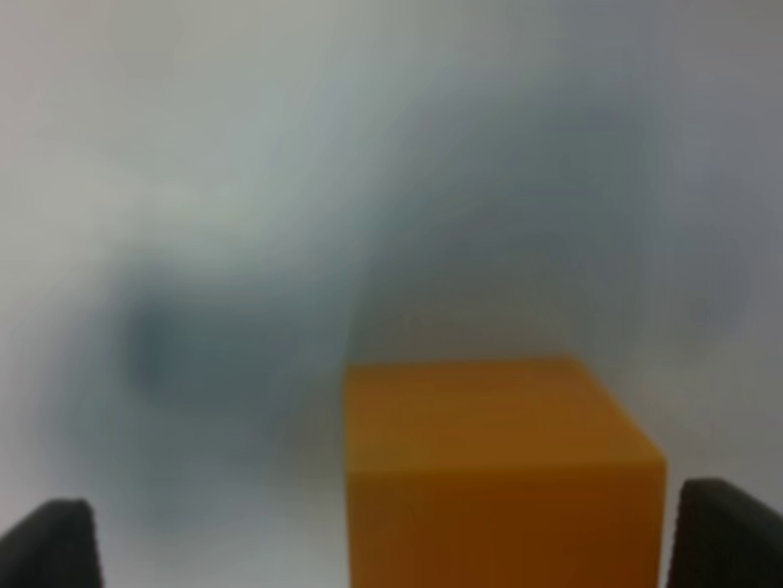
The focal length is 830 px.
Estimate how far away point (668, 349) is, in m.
0.151
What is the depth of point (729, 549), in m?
0.096
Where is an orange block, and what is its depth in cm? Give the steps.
Position in the image: (506, 490)
Opposite edges: (347, 502), (662, 502)
Apparent size = 662 - 347 = 315 px
Real size ≈ 4.1 cm
Distance = focal length × real size / apparent size = 830 × 4.1 / 315 = 10.8 cm
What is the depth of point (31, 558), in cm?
9.6
